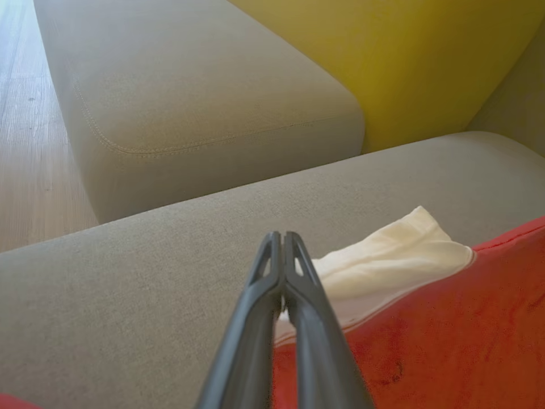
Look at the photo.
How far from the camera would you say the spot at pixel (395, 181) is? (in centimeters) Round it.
36 cm
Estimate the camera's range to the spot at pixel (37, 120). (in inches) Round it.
35 in
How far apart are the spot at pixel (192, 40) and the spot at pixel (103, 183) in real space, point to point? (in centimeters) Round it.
39 cm
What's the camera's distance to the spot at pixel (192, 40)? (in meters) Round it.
0.61 m
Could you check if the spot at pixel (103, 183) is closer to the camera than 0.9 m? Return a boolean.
true
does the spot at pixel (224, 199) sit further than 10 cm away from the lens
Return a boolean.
true
